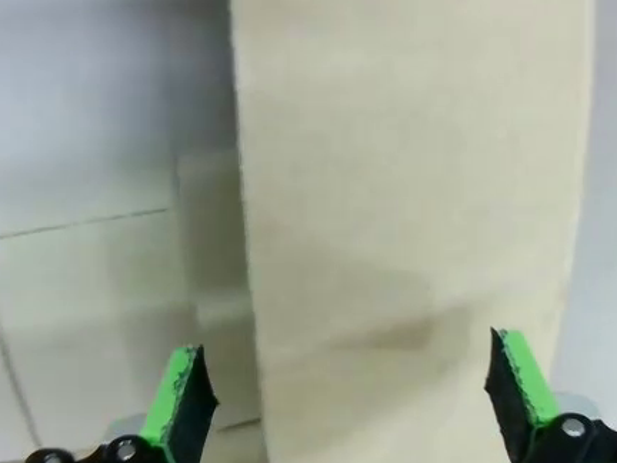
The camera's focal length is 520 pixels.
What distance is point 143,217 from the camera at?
~219 millimetres.
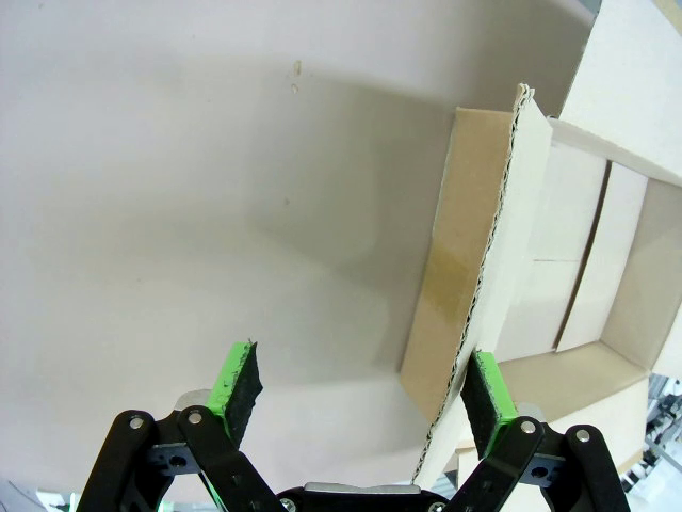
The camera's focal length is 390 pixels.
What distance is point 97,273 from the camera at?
~237 millimetres.
